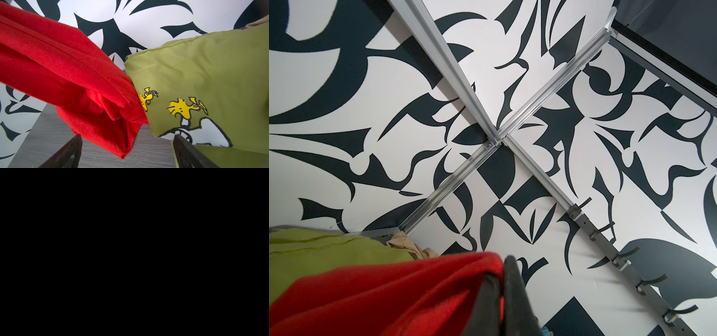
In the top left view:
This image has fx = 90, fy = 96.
Between the red cloth at [58, 65] and the olive-green shirt at [204, 73], the end effector is closest to the red cloth.
